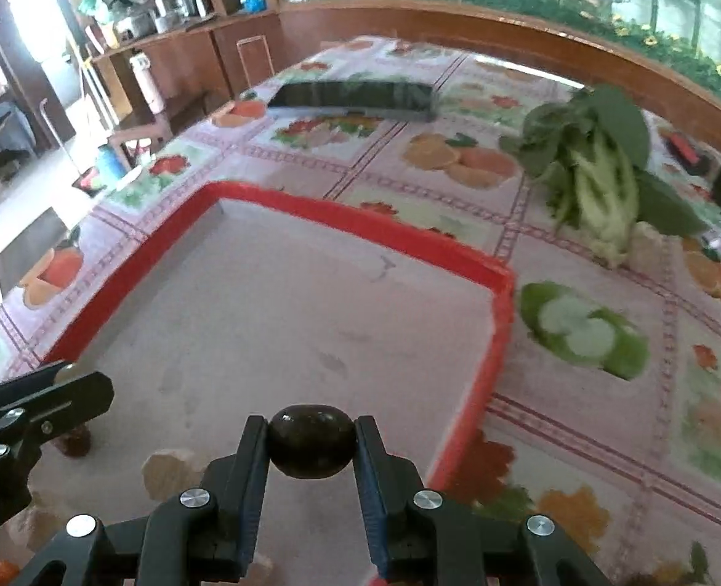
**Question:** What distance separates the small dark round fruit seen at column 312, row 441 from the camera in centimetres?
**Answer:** 10.5 centimetres

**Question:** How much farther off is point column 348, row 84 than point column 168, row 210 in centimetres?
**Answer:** 9.7 centimetres

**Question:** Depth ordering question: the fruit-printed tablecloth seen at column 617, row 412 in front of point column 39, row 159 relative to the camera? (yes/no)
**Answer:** yes

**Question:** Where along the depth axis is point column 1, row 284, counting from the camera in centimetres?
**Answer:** 64.9 centimetres

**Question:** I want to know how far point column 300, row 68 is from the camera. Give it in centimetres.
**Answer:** 42.4 centimetres

